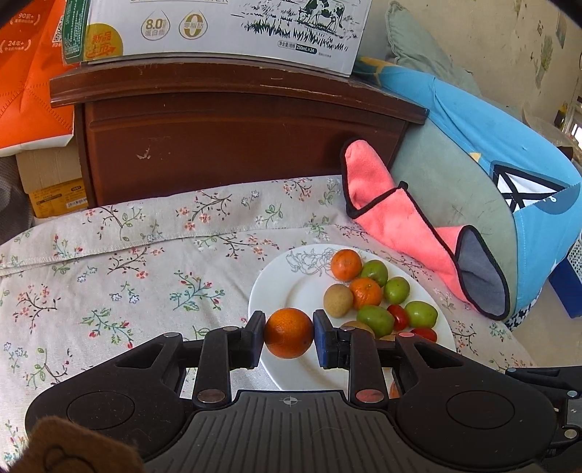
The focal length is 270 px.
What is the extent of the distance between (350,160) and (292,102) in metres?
0.113

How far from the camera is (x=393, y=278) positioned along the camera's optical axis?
0.870 ft

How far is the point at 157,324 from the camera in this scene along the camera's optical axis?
7.61 inches

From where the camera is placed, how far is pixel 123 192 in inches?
9.93

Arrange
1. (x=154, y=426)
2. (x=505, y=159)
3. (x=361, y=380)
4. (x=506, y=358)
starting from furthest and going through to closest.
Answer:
(x=505, y=159), (x=506, y=358), (x=361, y=380), (x=154, y=426)

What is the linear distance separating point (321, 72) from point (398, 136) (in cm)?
16.9

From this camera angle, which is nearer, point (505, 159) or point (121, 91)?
point (121, 91)

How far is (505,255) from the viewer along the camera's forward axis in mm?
288

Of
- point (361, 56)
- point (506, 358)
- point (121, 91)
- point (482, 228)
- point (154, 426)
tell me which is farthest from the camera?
point (361, 56)

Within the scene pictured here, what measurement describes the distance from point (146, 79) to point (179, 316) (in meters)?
0.207

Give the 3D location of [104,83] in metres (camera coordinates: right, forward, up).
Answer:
(-0.160, 0.157, 0.144)

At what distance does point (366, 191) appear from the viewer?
0.365 metres

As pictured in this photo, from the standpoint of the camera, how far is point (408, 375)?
74 mm

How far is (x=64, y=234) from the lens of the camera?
20.7 centimetres

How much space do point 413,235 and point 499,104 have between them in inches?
43.62

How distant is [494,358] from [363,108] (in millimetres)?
348

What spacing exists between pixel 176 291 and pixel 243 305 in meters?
0.061

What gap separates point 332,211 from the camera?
36.0 cm

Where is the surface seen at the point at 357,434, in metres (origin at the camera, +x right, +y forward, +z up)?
(0.014, 0.047, -0.039)

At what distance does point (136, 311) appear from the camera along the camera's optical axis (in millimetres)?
196

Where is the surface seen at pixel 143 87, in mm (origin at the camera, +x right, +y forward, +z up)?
(-130, 179, 143)

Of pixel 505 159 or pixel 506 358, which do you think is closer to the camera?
pixel 506 358

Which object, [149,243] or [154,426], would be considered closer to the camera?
[154,426]
